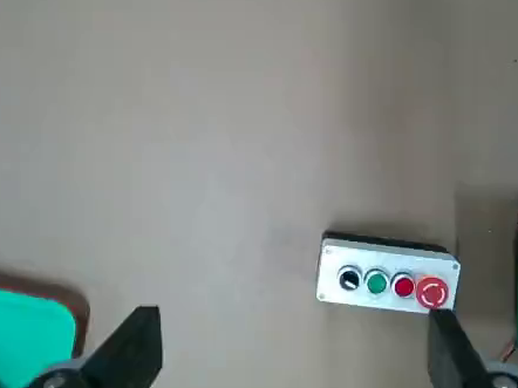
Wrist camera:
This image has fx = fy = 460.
* **the green button lateral side:** right
* **TCP to the green button along tool axis (centimeters):** 37.7
